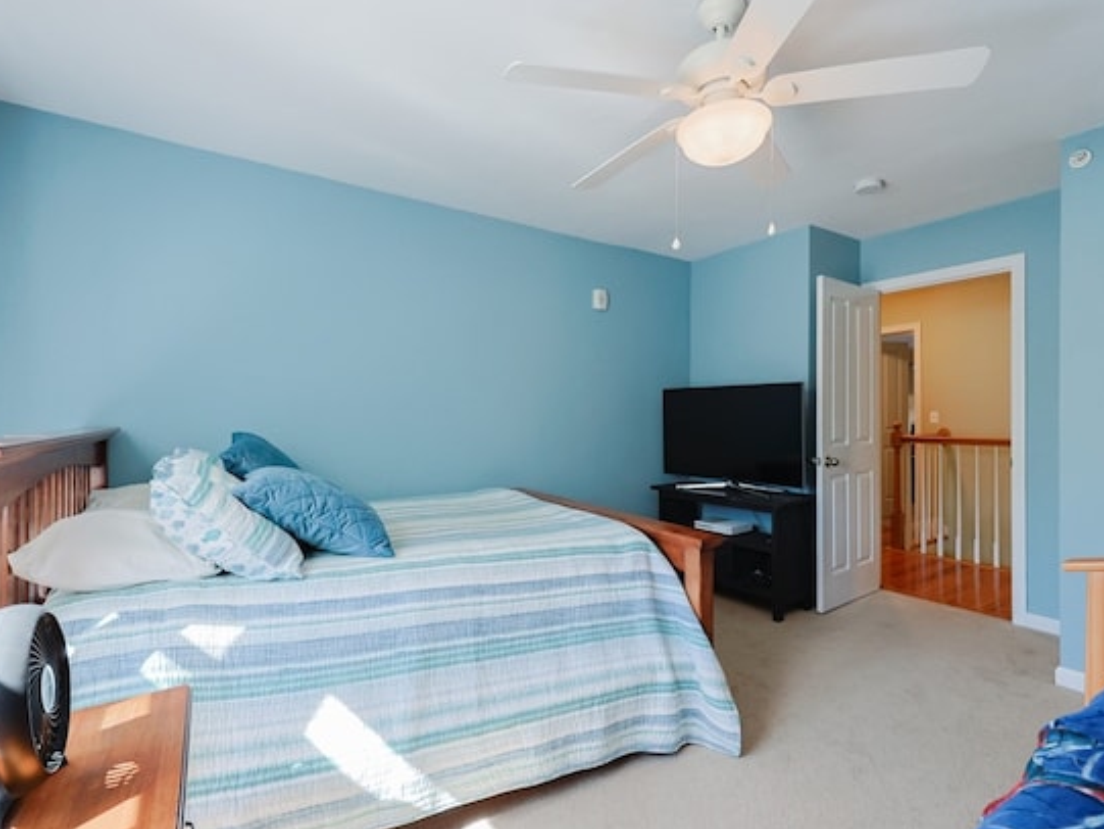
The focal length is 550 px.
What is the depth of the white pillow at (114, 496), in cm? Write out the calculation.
Edges: (89, 496), (149, 497)
True size ≈ 20.6 cm
Apparent size = √((149 - 89)² + (497 - 496)²) = 60 px
Depth = focal length · true size / apparent size = 550 · 20.6 / 60 = 188.8 cm
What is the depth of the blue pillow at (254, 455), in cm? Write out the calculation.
Edges: (235, 431), (293, 468)
True size ≈ 28.3 cm
Apparent size = √((293 - 235)² + (468 - 431)²) = 69 px
Depth = focal length · true size / apparent size = 550 · 28.3 / 69 = 225.6 cm
